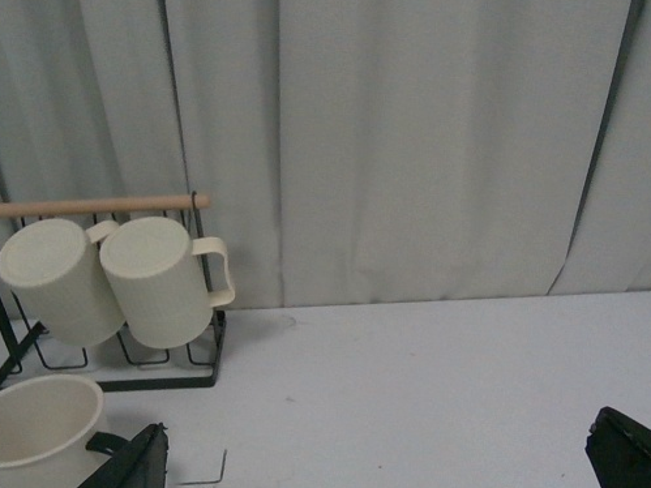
Input: From the fingertips, how far forward (along the gripper axis) is the cup located at (29,441)? (Unit: centimetres)
Output: 21.3 centimetres
Input: Relative to the gripper's current aim, how far over and up or down is the cup located at (29,441)? (Unit: centimetres)
Output: Left by 22.6 centimetres; down by 21.3 centimetres
